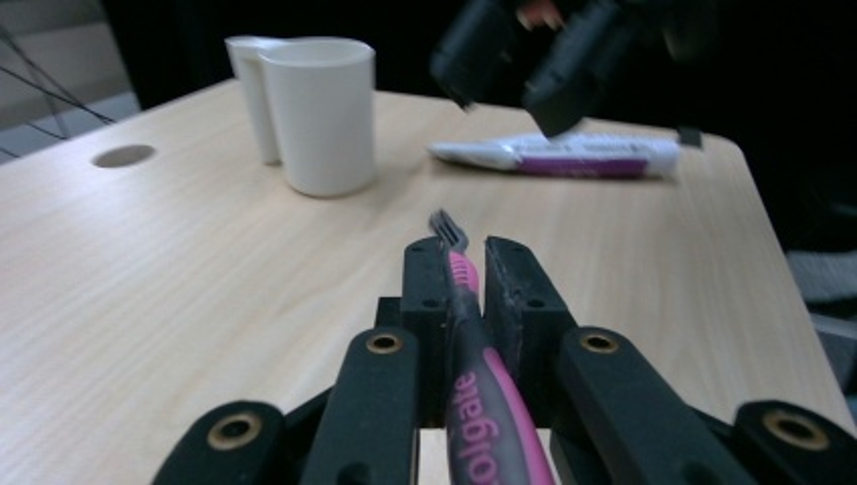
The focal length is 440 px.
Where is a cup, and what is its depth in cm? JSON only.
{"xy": [304, 75], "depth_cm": 26.7}
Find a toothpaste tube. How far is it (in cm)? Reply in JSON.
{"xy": [579, 154], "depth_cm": 33.7}
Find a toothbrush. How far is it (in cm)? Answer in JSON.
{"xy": [496, 451], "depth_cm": 5.3}
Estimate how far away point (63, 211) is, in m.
0.311
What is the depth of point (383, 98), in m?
0.515
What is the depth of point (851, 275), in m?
1.203
